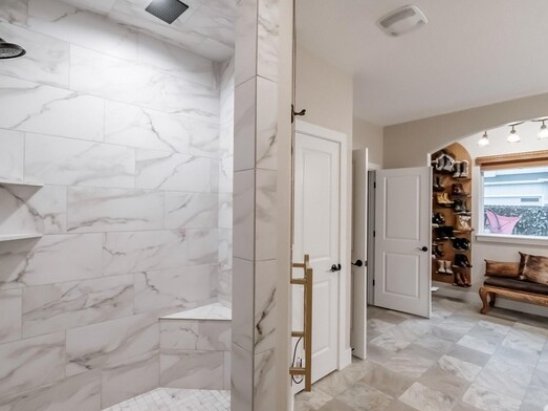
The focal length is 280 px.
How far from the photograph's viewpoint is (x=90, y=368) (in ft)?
6.50

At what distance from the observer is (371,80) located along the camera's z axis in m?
2.94

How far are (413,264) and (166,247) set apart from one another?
124 inches

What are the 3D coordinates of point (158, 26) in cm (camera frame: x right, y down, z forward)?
(-86, -134, 217)

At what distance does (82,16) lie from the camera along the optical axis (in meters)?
2.00

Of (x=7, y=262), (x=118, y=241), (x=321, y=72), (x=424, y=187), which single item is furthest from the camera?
(x=424, y=187)

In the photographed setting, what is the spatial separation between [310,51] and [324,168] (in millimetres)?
1015

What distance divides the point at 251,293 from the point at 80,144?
174 cm

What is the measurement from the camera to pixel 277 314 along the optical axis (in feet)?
3.50

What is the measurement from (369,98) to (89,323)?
351 cm

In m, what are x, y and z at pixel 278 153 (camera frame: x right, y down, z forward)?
(0.02, -0.19, 1.06)

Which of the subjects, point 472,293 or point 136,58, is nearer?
point 136,58

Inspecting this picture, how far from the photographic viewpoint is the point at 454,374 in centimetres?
244

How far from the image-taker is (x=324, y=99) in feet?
8.37

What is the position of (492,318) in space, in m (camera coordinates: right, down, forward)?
(3.02, 1.55, 3.76)

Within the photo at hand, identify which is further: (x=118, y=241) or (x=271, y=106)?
(x=118, y=241)

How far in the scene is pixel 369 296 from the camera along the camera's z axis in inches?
170

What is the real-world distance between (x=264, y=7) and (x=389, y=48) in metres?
1.79

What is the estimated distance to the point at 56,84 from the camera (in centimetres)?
190

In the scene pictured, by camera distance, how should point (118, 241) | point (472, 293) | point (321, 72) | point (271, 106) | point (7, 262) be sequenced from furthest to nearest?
point (472, 293)
point (321, 72)
point (118, 241)
point (7, 262)
point (271, 106)

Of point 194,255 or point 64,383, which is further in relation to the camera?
point 194,255

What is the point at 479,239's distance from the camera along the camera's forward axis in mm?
4520

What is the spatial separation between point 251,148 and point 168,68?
71.8 inches
